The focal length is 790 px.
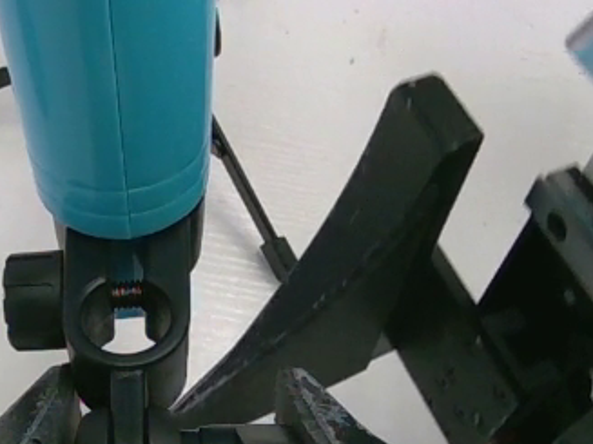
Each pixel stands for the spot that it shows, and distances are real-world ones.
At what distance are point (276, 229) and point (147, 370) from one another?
0.803 ft

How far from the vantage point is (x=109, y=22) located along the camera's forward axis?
10.5cm

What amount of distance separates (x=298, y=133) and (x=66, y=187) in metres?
0.28

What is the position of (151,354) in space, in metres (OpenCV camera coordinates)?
(-0.024, 0.022, 0.128)

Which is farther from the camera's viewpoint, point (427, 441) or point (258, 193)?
point (258, 193)

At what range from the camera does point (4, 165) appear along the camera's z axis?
358mm

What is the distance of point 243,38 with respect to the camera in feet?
1.40

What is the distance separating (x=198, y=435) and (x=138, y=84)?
55 mm

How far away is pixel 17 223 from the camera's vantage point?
344 mm

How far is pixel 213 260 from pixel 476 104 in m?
0.17

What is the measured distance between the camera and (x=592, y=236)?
0.16 metres

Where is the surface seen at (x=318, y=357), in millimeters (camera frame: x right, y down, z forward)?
(5, 37, 213)

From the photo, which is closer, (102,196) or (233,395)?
(102,196)

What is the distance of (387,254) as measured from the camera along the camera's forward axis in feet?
0.61

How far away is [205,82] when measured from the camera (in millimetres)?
124

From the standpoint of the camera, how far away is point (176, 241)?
13.7 cm

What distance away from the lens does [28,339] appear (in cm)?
13.3

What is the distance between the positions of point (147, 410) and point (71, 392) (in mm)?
15

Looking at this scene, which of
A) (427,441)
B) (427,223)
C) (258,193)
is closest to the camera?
(427,223)

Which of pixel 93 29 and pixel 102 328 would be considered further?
pixel 102 328

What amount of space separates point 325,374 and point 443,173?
0.08 m

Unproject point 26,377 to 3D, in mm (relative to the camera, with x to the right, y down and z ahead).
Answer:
(-111, 64, 309)

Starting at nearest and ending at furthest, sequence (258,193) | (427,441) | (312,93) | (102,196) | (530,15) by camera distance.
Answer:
(102,196) < (427,441) < (258,193) < (312,93) < (530,15)
